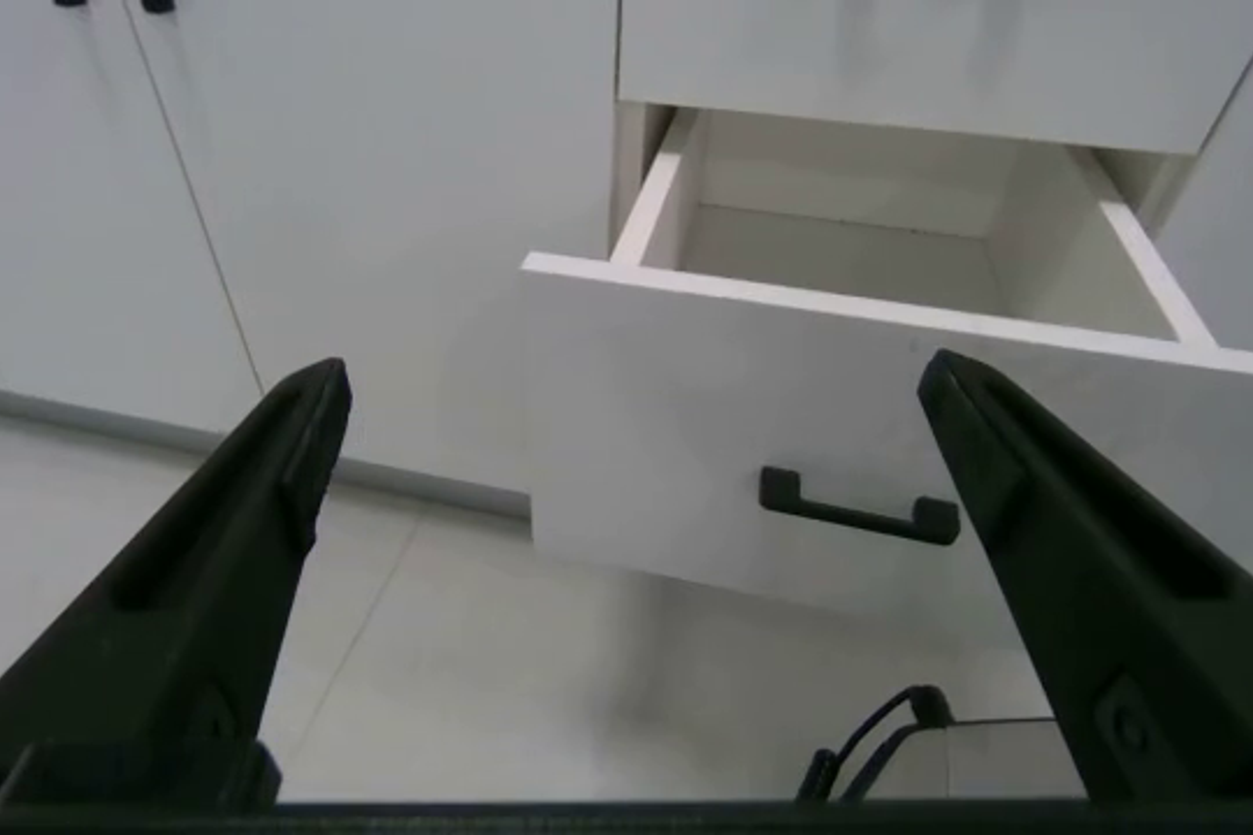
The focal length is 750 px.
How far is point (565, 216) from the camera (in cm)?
59.1
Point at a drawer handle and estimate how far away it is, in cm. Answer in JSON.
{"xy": [931, 525], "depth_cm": 38.0}
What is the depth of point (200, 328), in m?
0.779
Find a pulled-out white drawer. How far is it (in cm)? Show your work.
Location: (1112, 73)
Opposite edges: (620, 76), (1240, 76)
Apparent span = 1240 - 620 = 620 px
Physical span ≈ 36.7 cm
Depth = focal length * physical span / apparent span = 750 * 36.7 / 620 = 44.4 cm
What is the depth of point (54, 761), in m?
0.063
